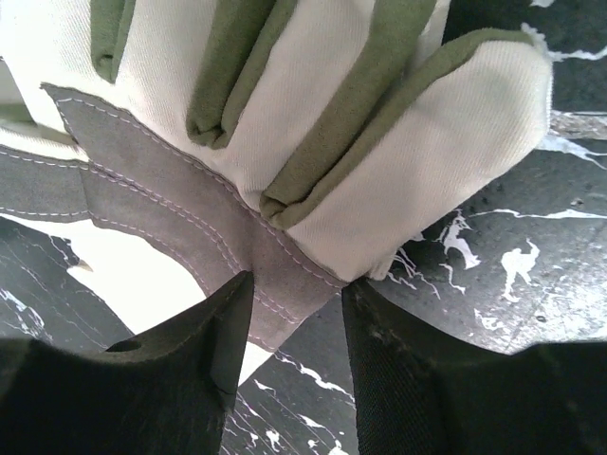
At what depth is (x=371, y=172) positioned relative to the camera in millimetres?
105

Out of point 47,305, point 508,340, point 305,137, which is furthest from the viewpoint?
point 47,305

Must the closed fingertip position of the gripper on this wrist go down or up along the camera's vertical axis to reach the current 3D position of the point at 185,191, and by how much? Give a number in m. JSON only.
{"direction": "up", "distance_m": 0.037}

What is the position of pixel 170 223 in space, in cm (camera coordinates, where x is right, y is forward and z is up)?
(-6.1, 16.9, 0.4)

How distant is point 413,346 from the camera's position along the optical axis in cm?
7.5

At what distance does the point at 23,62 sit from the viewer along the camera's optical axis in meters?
0.140

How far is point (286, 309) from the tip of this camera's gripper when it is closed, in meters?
0.016

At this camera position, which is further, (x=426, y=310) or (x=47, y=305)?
(x=47, y=305)

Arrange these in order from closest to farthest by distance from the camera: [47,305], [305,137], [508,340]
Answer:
1. [305,137]
2. [508,340]
3. [47,305]

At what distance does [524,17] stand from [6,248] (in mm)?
349

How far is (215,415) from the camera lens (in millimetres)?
88

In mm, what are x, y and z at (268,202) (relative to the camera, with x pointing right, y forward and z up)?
(-12, 129, 10)

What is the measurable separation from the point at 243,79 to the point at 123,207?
9.6cm

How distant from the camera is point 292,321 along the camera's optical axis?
0.161m

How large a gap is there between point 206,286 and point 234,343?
82 mm

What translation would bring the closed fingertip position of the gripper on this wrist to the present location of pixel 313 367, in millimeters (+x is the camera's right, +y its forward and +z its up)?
(7, 37, -49)

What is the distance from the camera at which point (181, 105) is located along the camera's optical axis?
124 millimetres

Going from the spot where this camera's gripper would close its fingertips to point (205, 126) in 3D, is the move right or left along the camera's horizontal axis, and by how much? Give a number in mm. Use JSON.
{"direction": "left", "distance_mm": 30}

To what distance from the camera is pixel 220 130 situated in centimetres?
12.7

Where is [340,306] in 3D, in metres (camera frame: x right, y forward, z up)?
(0.015, 0.160, -0.032)

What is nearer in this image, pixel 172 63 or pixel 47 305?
pixel 172 63

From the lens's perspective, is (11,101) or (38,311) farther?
(38,311)

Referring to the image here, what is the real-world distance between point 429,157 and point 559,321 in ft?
0.249

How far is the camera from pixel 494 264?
0.122 m

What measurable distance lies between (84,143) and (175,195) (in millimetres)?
45

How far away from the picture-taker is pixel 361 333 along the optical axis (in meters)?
0.103

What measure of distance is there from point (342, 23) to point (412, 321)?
0.249ft
